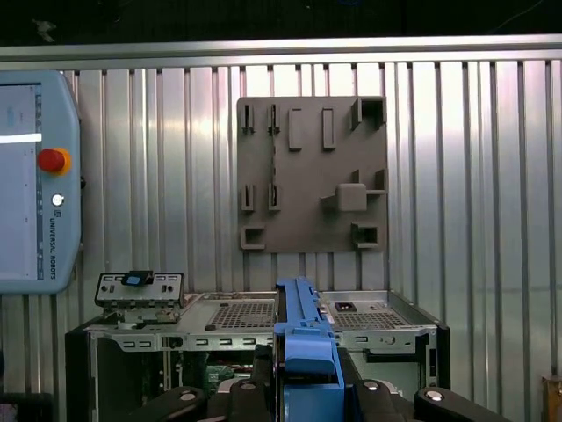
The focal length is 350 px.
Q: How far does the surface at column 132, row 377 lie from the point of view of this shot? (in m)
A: 0.435 m
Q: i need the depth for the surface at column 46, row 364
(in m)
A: 0.492 m
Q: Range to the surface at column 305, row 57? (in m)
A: 0.490 m
